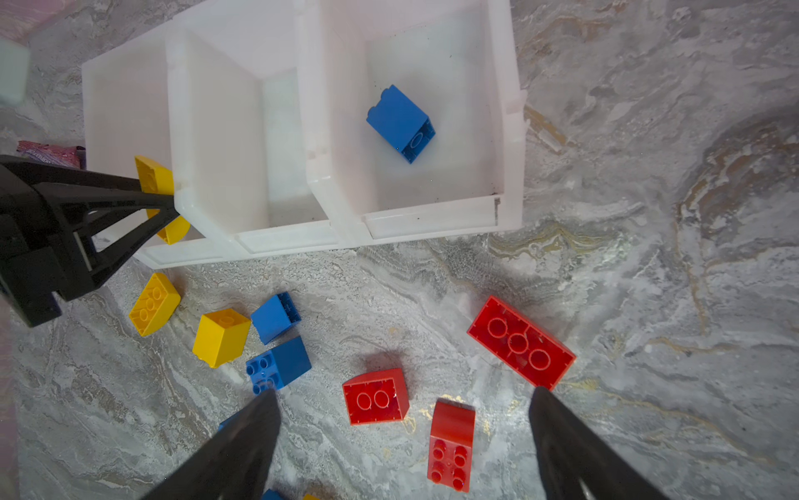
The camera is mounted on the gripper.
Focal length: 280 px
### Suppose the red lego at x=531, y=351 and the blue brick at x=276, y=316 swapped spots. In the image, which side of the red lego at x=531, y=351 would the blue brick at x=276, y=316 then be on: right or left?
Right

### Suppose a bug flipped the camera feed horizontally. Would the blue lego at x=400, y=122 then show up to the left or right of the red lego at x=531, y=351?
Right

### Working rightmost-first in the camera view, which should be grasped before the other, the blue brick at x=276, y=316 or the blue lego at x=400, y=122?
The blue lego

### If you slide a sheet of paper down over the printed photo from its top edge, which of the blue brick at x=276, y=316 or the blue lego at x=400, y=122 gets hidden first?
The blue lego

